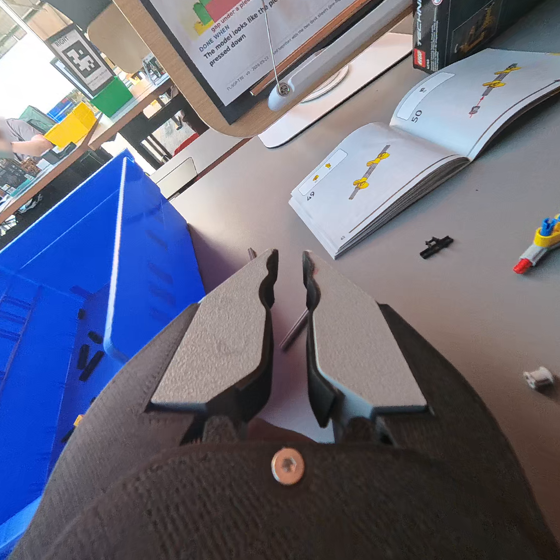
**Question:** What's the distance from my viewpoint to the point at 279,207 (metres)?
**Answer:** About 0.282 metres

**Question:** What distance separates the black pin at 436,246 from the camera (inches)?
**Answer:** About 6.6 inches

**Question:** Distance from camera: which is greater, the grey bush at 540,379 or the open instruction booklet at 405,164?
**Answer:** The open instruction booklet

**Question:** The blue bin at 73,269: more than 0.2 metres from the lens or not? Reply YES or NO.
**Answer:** YES

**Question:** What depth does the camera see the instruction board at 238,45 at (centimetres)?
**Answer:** About 24.9 centimetres

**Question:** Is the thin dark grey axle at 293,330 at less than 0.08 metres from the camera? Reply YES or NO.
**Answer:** NO

